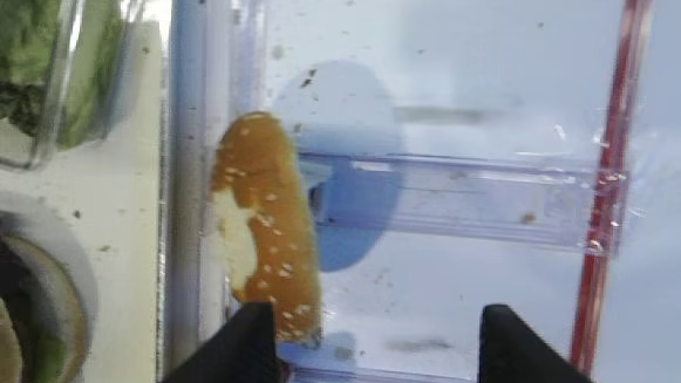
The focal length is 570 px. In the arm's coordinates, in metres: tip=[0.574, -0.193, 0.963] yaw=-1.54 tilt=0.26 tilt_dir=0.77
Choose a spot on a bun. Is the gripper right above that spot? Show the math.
Bun: pixel (259, 191)
Spot straight below the gripper: (432, 203)
Error right in the image ≈ -0.052 m
Error up in the image ≈ 0.019 m
Image right, in the arm's axes = (cos(yaw), sin(yaw)) = (cos(-1.54), sin(-1.54)) = (0.031, -1.000)
Image up, in the arm's axes = (-sin(yaw), cos(yaw)) = (1.000, 0.031)
Move = error right × image right + error up × image up = -0.052 × (0.031, -1.000) + 0.019 × (1.000, 0.031) = (0.017, 0.053) m
Target = tip + move = (0.574, -0.193) + (0.017, 0.053) = (0.591, -0.140) m
Distance to move = √(0.017² + 0.053²) = 0.056 m
Lined up (within 0.02 m)? 0.056 ≥ 0.02, so no
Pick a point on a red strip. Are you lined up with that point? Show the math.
Red strip: pixel (607, 191)
Spot straight below the gripper: (432, 203)
Error right in the image ≈ 0.075 m
Error up in the image ≈ 0.008 m
Image right, in the arm's axes = (cos(yaw), sin(yaw)) = (cos(-1.54), sin(-1.54)) = (0.031, -1.000)
Image up, in the arm's axes = (-sin(yaw), cos(yaw)) = (1.000, 0.031)
Move = error right × image right + error up × image up = 0.075 × (0.031, -1.000) + 0.008 × (1.000, 0.031) = (0.010, -0.075) m
Target = tip + move = (0.574, -0.193) + (0.010, -0.075) = (0.584, -0.268) m
Distance to move = √(0.010² + (-0.075)²) = 0.076 m
Lined up (within 0.02 m)? 0.076 ≥ 0.02, so no
